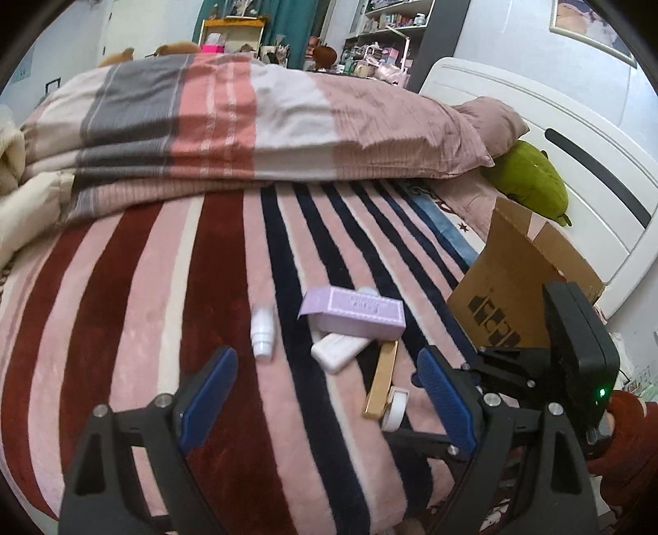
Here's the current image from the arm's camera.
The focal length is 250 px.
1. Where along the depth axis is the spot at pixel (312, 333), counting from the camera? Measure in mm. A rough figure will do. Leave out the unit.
265
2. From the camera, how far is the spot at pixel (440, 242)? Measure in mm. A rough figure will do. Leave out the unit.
473
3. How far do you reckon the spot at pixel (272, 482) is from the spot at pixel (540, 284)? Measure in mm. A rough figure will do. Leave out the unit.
309
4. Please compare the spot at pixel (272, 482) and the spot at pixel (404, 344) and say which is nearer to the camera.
spot at pixel (272, 482)
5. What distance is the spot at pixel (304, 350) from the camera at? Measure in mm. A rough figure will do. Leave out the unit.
248
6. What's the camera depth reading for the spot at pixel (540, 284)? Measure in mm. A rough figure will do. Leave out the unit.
191
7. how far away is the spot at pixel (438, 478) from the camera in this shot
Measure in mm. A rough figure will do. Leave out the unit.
171
